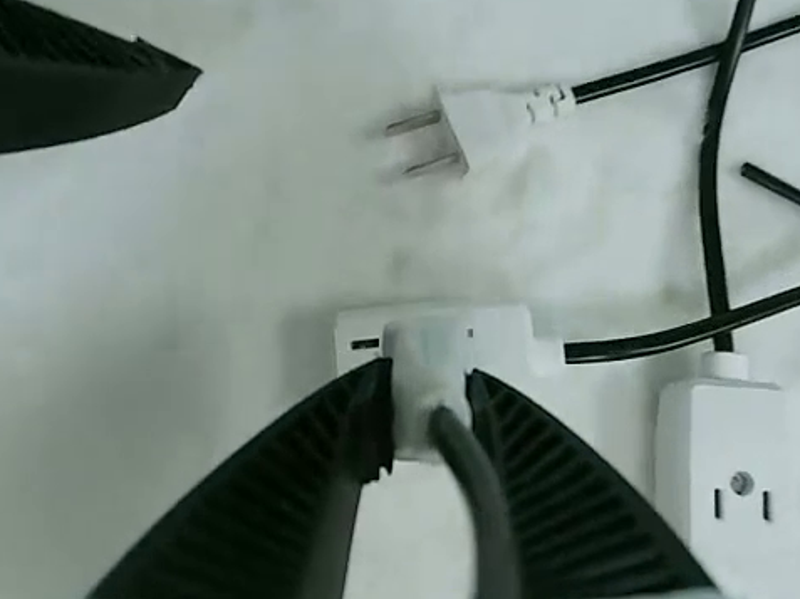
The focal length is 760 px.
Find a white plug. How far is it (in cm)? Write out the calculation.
Pixel: (488, 121)
Edges: (478, 89), (483, 166)
Span in the image = sqrt((483 - 478)^2 + (166 - 89)^2) = 77 px
Real span: about 2.3 cm
Distance from the camera = focal length * real span / span in the image = 760 * 2.3 / 77 = 22.7 cm
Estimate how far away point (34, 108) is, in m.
0.13
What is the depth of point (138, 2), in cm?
22.3
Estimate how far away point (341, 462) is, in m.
0.11
